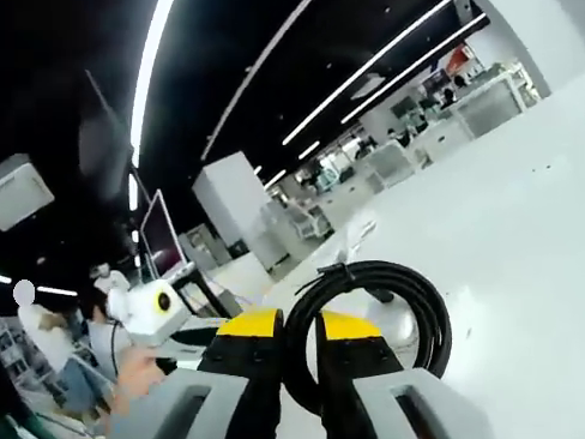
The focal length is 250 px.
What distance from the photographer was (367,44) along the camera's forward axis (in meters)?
3.37

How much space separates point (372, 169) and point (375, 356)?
2.56m

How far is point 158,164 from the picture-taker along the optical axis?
390.6 centimetres

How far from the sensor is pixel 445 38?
3.52 metres

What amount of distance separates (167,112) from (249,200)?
7.729 feet

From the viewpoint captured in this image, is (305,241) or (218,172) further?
(218,172)

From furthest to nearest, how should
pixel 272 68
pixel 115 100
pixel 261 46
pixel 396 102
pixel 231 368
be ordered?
pixel 396 102 > pixel 272 68 > pixel 261 46 > pixel 115 100 > pixel 231 368

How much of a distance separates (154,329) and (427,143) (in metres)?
2.39

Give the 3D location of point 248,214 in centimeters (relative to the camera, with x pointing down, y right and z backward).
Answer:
(-9.7, -81.7, -470.3)

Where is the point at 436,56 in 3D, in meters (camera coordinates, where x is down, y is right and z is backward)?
(-3.378, 3.044, -3.889)

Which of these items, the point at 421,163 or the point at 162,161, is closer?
the point at 421,163

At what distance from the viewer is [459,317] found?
0.605 ft

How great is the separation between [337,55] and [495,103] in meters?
3.21

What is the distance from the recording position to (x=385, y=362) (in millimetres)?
69

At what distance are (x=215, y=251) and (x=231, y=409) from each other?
559.8 cm

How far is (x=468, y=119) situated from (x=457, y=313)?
1421 mm

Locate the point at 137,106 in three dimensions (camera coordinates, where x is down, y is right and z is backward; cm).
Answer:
(-110.6, -158.0, -202.3)

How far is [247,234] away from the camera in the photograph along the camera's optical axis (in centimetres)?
459.4

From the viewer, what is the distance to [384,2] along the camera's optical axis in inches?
95.62

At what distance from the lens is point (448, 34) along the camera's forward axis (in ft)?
11.15

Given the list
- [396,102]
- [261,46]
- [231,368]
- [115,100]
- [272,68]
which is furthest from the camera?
[396,102]

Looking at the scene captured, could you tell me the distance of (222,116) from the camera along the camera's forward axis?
362.8 cm

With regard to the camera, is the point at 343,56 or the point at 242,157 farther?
the point at 242,157
